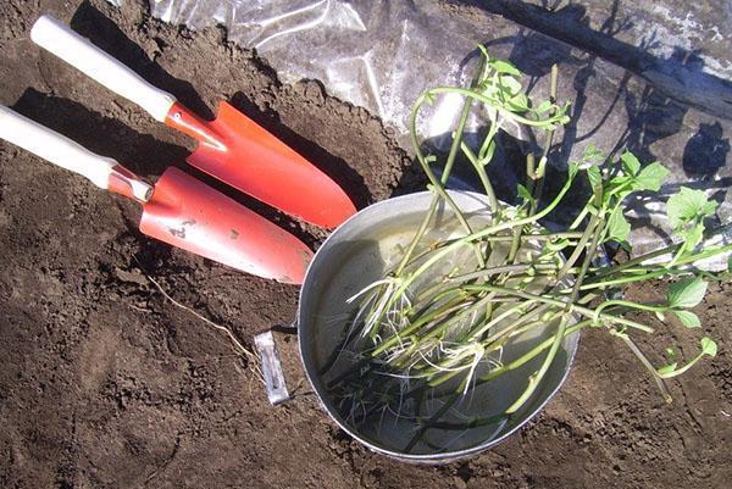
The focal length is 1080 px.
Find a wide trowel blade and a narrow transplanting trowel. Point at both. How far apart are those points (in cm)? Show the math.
Wide trowel blade: at (221, 229), depth ≈ 92.8 cm
Narrow transplanting trowel: at (216, 137), depth ≈ 94.8 cm
Difference in the image plane ≈ 8.2 cm
Depth difference = 94.8 - 92.8 = 2.0 cm
Distance = √(difference in the image plane² + depth difference²) = √(8.2² + 2.0²) = 8.4 cm
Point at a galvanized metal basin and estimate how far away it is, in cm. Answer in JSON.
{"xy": [370, 265], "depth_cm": 91.8}
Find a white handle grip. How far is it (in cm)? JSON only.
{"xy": [100, 66], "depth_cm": 92.0}
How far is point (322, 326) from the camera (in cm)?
90.6
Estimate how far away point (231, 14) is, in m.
0.979
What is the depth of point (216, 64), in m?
0.985
